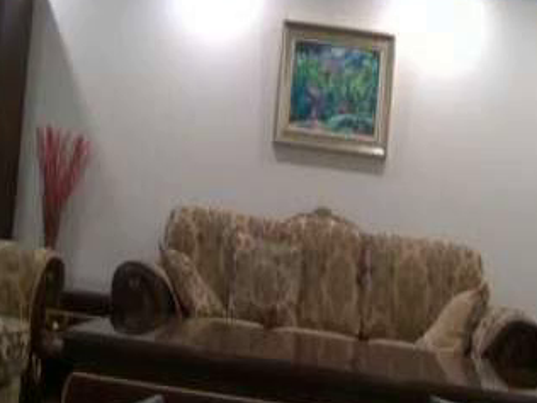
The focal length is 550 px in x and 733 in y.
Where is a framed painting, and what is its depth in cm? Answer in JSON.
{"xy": [332, 89], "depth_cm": 378.5}
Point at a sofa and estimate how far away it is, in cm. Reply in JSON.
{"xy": [313, 283], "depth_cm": 341.3}
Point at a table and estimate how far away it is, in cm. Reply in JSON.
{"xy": [313, 385], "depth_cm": 170.3}
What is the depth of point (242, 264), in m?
3.317
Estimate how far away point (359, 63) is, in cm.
377.5
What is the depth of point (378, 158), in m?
3.751
